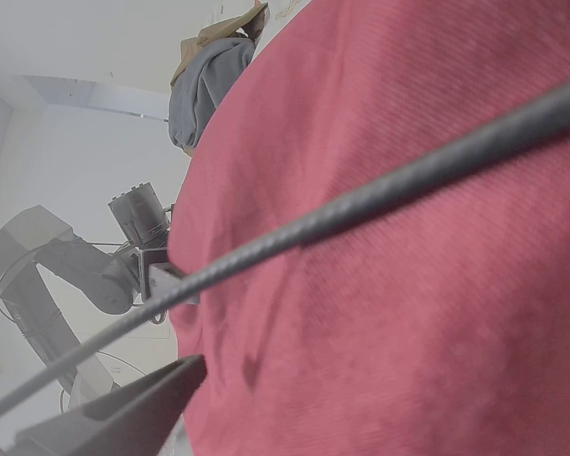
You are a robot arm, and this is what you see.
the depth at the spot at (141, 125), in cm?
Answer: 305.8 cm
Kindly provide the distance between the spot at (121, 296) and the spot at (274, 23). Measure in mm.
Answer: 471 mm
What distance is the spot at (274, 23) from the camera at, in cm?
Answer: 35.2 cm
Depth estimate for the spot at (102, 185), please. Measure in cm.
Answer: 249.0 cm
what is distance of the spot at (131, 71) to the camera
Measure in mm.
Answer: 1558 mm
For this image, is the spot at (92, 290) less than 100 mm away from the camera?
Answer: No
